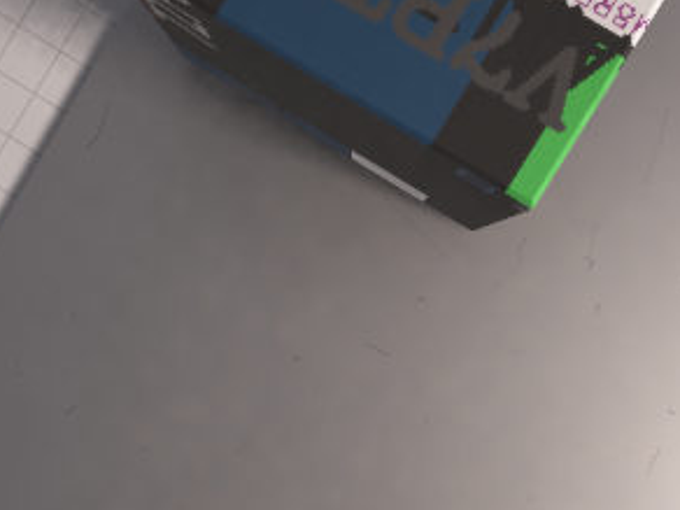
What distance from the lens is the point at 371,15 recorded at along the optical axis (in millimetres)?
159

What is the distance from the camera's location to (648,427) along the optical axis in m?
0.237

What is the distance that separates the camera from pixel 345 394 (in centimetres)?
23.8

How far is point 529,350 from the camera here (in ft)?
0.779

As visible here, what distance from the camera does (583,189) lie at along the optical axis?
23.8 centimetres

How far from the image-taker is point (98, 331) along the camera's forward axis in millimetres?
238

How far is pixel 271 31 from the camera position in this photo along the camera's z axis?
160mm

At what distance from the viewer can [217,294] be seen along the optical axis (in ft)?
0.782
